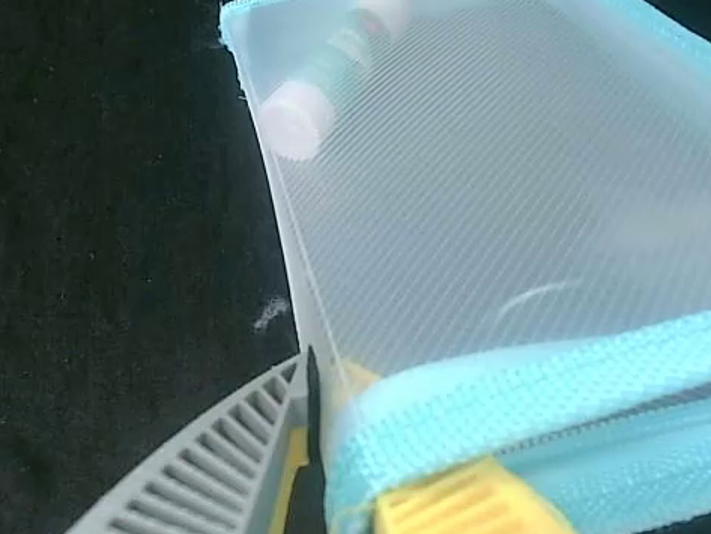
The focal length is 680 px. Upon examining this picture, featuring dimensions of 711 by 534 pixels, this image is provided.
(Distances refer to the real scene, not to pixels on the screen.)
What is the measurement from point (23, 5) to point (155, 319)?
0.132m

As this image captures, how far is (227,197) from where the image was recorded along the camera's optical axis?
0.903ft

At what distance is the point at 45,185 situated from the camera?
27.6 cm

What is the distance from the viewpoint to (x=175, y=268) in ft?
0.910

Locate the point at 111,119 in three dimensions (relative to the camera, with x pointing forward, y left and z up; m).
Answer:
(0.274, 0.095, 0.058)

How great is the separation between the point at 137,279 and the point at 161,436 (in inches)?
2.55

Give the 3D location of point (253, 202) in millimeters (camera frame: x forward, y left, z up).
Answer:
(275, 41, 26)

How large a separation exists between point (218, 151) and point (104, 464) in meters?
0.134

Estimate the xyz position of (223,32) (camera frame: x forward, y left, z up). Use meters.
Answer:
(0.262, 0.050, 0.088)

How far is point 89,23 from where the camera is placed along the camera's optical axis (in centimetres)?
27.3

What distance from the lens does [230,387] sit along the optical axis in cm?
28.0

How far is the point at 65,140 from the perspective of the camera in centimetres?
27.5

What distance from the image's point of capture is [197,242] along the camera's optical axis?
0.277m

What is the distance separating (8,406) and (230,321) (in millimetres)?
95

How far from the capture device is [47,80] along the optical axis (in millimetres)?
274

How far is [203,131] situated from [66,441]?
136mm

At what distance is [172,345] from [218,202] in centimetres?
6.0

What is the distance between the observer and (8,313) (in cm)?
27.8
